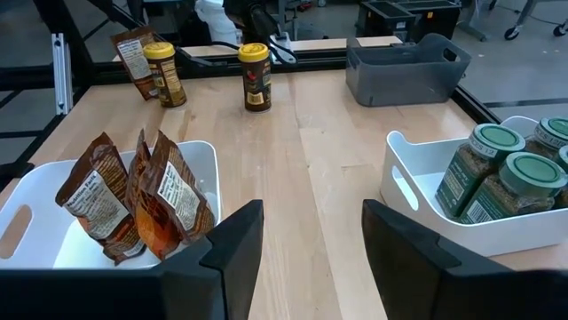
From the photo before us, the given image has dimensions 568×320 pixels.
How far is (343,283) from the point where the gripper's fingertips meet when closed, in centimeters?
21.0

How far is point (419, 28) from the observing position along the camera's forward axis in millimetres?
2164

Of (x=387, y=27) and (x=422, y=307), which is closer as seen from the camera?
(x=422, y=307)

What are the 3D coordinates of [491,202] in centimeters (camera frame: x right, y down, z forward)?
(19.4, 3.9, 26.9)

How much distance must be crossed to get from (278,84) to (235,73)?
0.335 ft

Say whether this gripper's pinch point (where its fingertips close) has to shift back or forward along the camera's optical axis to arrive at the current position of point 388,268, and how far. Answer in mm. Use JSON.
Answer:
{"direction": "back", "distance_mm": 26}

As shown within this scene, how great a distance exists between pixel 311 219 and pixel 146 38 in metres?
0.437

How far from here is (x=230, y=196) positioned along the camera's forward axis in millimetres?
373

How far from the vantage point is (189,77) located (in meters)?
0.622

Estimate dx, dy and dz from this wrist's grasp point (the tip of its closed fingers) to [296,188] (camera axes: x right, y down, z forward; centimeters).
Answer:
(0.4, 1.8, 27.1)

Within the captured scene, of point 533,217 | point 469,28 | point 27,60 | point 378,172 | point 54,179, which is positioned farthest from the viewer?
point 469,28

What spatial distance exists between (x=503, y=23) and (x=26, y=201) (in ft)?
15.155

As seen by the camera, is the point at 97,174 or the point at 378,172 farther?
the point at 378,172

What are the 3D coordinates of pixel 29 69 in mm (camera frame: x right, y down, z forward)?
(-551, -196, 611)

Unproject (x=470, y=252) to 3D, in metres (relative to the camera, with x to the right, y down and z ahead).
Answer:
(0.042, 0.021, 0.065)

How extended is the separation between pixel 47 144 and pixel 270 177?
37.2 cm

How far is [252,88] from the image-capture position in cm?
48.4

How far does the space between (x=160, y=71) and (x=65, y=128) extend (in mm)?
195

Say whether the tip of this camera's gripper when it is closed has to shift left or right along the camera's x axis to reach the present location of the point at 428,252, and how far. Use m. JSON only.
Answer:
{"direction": "right", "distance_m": 0.022}

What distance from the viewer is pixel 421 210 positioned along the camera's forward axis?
271 mm

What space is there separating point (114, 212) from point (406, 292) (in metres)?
0.281

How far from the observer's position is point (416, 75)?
1.592 ft

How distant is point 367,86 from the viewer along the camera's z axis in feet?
1.634

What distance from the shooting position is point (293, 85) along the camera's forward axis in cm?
59.2

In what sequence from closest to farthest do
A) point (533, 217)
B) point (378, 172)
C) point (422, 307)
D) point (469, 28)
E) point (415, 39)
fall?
point (422, 307) < point (533, 217) < point (378, 172) < point (415, 39) < point (469, 28)

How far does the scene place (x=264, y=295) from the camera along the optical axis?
0.278m
